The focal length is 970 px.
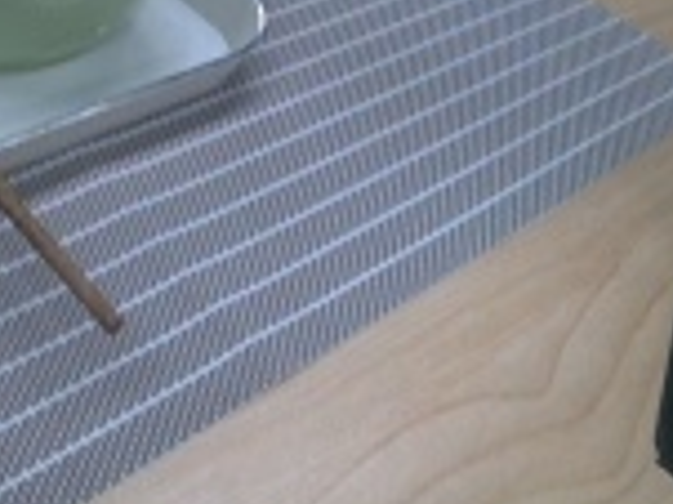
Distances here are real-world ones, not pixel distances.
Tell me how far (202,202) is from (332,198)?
0.127 feet

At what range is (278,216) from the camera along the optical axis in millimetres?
270

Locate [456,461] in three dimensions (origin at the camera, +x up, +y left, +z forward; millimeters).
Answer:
(-49, -27, 235)

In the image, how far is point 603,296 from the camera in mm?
287

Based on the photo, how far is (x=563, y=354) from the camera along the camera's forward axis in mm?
267

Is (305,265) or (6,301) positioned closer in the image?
(6,301)

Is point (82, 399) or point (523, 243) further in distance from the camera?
point (523, 243)

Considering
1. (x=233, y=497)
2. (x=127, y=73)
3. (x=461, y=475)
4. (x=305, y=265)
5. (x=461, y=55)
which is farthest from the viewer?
(x=461, y=55)

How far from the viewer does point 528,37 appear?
1.212 feet

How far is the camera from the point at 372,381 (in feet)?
0.797

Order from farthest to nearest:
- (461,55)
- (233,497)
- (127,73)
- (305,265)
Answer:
(461,55) > (127,73) > (305,265) > (233,497)

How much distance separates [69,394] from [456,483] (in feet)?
0.298

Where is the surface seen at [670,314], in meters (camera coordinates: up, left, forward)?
(-0.017, -0.090, 0.290)

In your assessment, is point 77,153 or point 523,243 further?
point 523,243

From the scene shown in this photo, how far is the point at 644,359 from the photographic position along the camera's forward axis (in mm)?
275

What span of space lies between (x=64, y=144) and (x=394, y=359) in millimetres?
104

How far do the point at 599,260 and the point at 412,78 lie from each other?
0.087m

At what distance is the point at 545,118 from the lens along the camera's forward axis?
0.339m

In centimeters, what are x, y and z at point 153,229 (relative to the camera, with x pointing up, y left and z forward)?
(0.6, 4.9, 25.3)

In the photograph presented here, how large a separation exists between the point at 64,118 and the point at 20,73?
0.134 ft

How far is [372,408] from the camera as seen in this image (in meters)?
0.237

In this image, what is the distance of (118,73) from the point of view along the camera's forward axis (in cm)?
28.8

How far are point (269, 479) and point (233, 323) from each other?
4.3 cm
